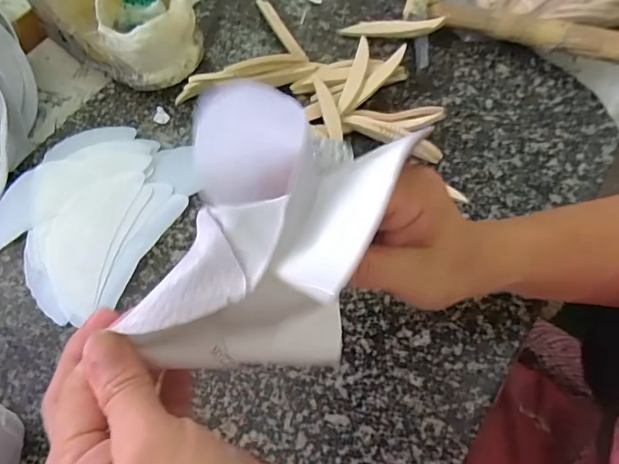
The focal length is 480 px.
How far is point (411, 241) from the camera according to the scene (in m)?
0.211

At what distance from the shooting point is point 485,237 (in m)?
0.236

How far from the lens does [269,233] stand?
166 mm

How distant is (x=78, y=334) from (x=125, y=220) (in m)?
0.169

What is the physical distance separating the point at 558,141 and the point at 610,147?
0.036 m

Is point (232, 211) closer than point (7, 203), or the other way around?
point (232, 211)

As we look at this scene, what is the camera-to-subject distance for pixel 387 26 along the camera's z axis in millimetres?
415

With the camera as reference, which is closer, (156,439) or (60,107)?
(156,439)

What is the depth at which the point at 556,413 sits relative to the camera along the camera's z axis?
402mm

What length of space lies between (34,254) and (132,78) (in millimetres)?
164

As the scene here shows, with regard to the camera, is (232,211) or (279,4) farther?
(279,4)

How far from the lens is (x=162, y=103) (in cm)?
40.3

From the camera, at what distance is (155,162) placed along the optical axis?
14.44 inches

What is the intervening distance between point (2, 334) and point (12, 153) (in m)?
0.163

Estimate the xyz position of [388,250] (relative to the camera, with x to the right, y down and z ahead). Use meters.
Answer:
(0.034, 0.008, 0.214)

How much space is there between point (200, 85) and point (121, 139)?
0.253ft

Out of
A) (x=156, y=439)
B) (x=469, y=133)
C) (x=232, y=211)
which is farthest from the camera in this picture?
(x=469, y=133)

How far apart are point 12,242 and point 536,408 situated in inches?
16.87

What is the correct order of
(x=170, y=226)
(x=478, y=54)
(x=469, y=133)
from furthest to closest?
1. (x=478, y=54)
2. (x=469, y=133)
3. (x=170, y=226)

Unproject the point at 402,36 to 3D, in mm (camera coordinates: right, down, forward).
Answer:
(78, -166, 415)

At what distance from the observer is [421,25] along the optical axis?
1.326ft

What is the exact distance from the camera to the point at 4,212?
348 mm

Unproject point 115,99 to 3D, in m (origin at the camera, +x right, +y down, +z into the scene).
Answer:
(-0.168, -0.114, 0.403)
